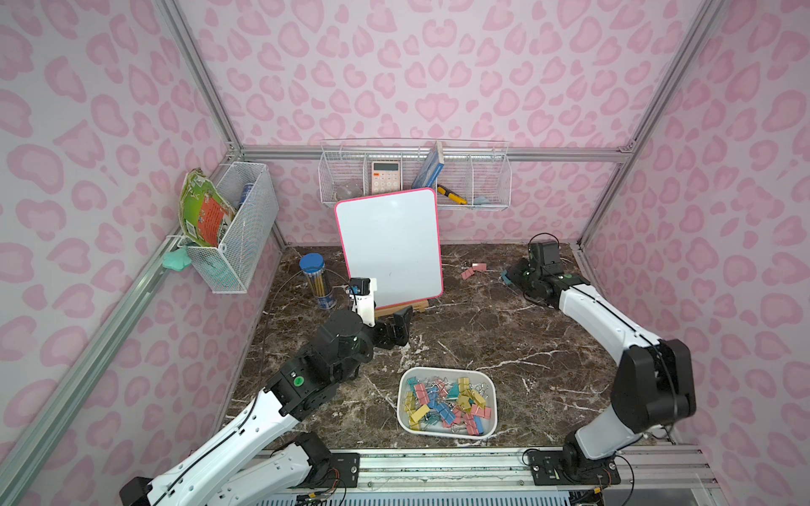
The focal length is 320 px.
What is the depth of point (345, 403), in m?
0.852
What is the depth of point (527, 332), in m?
0.985
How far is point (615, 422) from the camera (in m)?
0.533
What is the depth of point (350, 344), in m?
0.489
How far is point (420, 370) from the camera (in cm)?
84.2
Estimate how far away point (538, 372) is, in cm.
90.4
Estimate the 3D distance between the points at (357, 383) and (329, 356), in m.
0.452
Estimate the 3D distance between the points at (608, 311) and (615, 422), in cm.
18.7
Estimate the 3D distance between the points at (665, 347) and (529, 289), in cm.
33.8
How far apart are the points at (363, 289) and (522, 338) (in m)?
0.612
